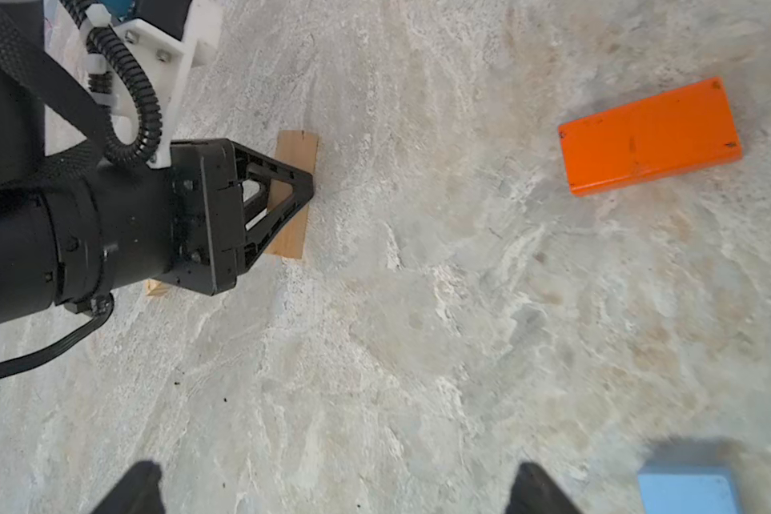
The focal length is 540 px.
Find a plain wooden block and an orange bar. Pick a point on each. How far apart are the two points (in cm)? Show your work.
Plain wooden block: pixel (296, 143), depth ≈ 35.4 cm
Orange bar: pixel (670, 134), depth ≈ 21.1 cm
Difference in the image plane ≈ 15.9 cm
Depth difference = 35.4 - 21.1 = 14.3 cm
Distance = sqrt(difference in the image plane^2 + depth difference^2) = sqrt(15.9^2 + 14.3^2) = 21.4 cm
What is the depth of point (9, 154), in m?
0.189
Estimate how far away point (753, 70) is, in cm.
20.9
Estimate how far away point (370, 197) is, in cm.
31.3
